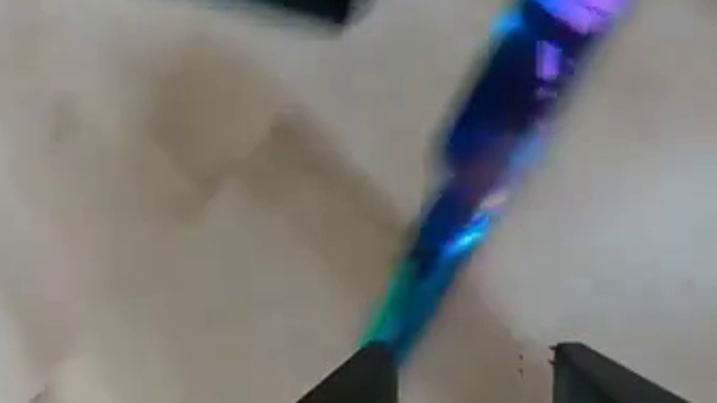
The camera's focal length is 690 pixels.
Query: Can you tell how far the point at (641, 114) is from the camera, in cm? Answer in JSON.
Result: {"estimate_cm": 13.4}
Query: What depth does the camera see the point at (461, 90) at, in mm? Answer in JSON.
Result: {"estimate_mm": 152}
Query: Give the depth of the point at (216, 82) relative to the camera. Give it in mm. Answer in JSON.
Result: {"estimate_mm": 183}
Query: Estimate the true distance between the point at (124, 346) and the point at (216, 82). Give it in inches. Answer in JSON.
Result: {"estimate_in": 2.8}
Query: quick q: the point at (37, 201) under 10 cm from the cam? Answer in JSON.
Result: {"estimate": false}
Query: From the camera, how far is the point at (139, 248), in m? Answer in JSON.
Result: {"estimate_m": 0.185}
